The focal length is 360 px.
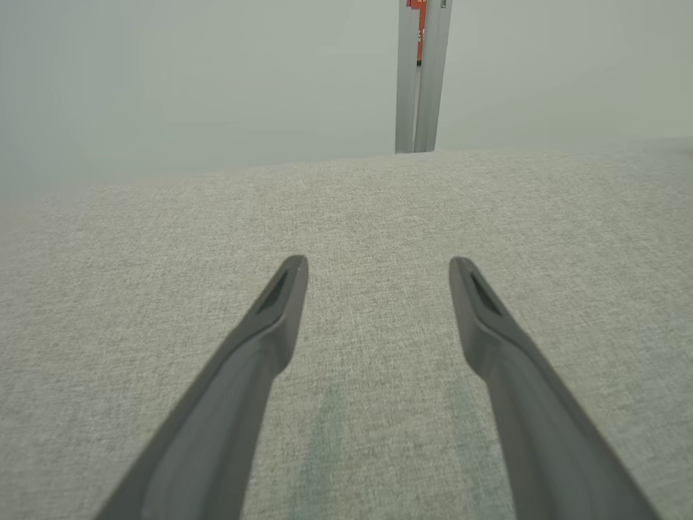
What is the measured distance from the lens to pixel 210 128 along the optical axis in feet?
1.899

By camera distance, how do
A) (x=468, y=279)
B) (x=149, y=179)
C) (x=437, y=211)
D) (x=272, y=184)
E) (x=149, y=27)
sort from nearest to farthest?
(x=468, y=279) → (x=437, y=211) → (x=272, y=184) → (x=149, y=179) → (x=149, y=27)

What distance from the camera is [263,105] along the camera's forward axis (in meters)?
0.564

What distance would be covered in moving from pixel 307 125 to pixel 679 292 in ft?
1.784

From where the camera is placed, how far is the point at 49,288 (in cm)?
19.8

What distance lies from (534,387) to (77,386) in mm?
172

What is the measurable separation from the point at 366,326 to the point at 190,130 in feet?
1.802

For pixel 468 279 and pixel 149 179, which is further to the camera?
pixel 149 179

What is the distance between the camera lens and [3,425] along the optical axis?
0.138 metres

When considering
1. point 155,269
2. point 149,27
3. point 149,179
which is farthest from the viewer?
point 149,27

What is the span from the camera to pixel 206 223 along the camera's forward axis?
23.9 cm

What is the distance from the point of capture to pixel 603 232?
0.204m

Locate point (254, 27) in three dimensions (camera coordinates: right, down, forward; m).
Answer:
(-0.132, -0.334, 0.495)

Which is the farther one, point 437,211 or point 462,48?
point 462,48

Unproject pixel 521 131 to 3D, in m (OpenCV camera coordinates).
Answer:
(0.326, -0.241, 0.629)

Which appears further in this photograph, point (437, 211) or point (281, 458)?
point (437, 211)

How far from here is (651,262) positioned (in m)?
0.182

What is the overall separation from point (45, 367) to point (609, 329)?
252 mm

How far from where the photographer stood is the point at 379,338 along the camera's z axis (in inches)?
6.15

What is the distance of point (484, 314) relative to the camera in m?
0.080

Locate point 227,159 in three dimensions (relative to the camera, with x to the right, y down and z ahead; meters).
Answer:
(-0.207, -0.175, 0.616)

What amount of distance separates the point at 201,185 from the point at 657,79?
797 millimetres
